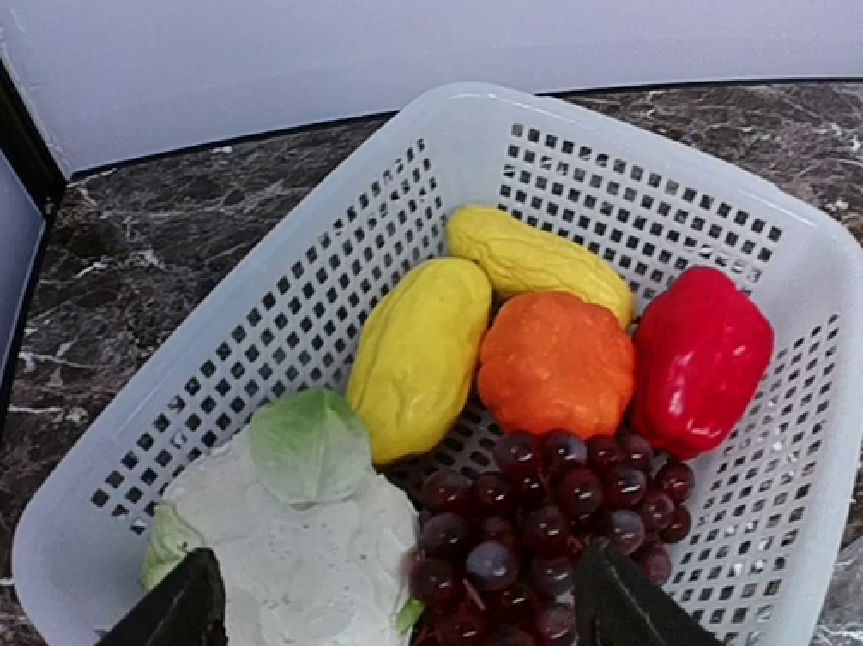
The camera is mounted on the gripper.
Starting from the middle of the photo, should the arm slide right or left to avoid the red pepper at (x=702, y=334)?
left

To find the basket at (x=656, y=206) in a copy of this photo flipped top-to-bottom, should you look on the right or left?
right

